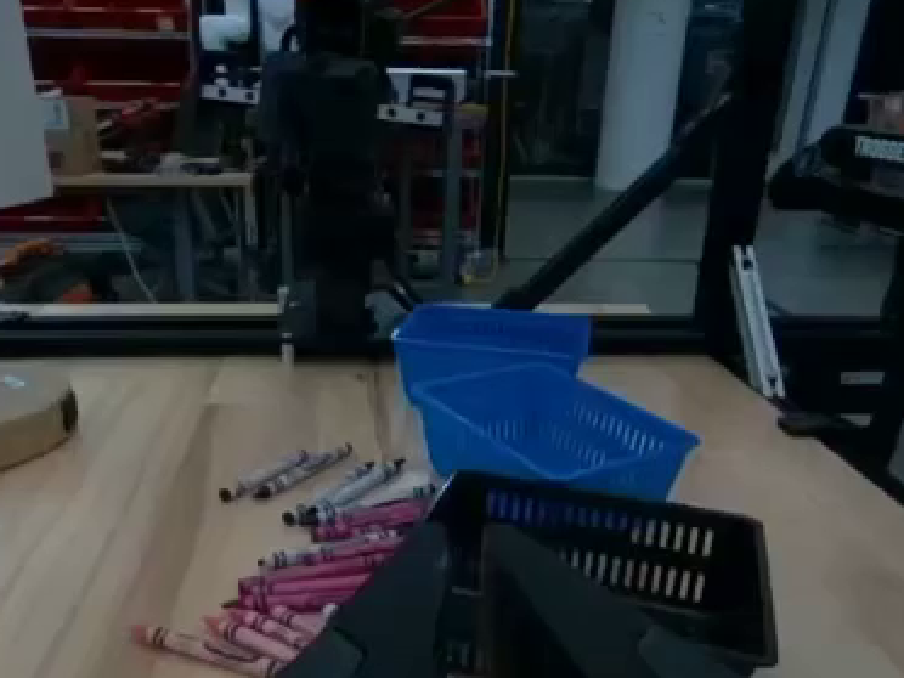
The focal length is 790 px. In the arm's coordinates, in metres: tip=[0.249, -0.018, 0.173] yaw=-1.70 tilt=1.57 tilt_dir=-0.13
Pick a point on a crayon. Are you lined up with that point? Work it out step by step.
Crayon: at (256, 479)
Going straight down, the gripper lands: below the picture
Gap right in the picture ~ -0.104 m
Gap up in the picture ~ 0.378 m
Picture right, in the arm's axes = (cos(yaw), sin(yaw)) = (cos(-1.70), sin(-1.70)) = (-0.129, -0.992)
Picture up, in the arm's axes = (-sin(yaw), cos(yaw)) = (0.992, -0.129)
Move = gap right * picture right + gap up * picture up = -0.104 * (-0.129, -0.992) + 0.378 * (0.992, -0.129) = (0.388, 0.054) m
Goal = tip + move = (0.249, -0.018) + (0.388, 0.054) = (0.637, 0.036) m
Length of the move = sqrt(0.388**2 + 0.054**2) = 0.392 m
Lined up (within 0.02 m)? 0.392 >= 0.02, so no
